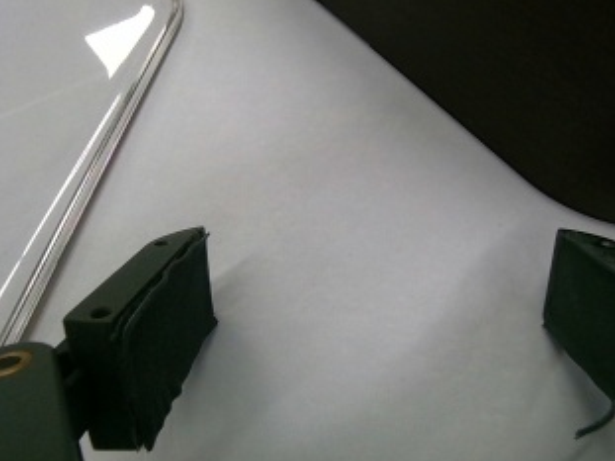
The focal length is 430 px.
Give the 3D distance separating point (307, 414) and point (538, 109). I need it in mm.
88

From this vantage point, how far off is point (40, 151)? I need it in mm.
131

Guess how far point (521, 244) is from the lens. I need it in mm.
107

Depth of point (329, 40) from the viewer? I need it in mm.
148

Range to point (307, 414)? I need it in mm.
92

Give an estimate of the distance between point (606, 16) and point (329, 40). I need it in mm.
91

